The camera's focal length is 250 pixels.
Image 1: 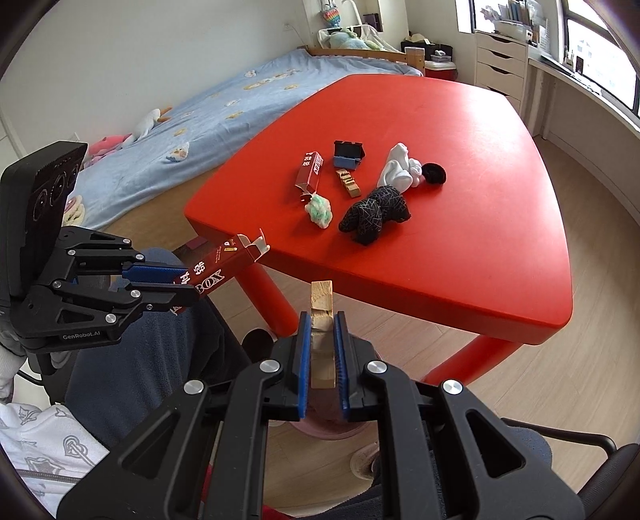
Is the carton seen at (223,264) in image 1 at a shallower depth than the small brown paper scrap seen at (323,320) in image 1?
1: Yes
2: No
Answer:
2
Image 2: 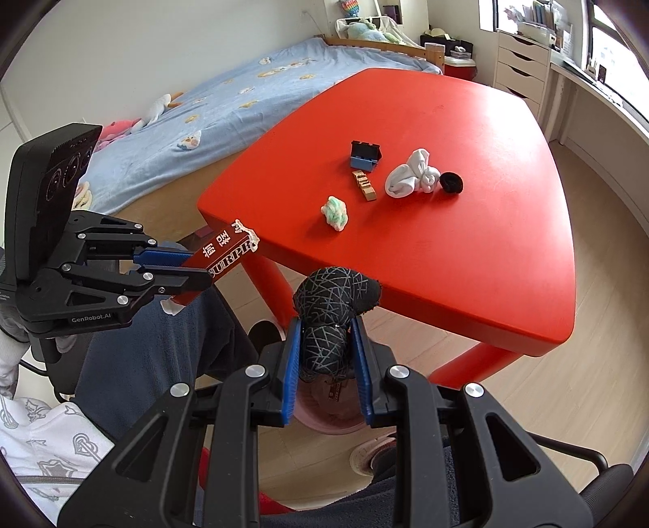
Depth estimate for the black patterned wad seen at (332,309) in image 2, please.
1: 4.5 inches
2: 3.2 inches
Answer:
1
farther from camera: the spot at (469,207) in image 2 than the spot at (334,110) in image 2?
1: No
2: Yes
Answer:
1
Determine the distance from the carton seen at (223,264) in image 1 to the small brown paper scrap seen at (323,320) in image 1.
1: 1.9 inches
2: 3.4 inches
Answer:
2
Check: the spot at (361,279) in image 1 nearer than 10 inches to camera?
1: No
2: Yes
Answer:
2
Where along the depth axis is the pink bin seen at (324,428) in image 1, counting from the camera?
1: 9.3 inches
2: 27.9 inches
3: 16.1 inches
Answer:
3
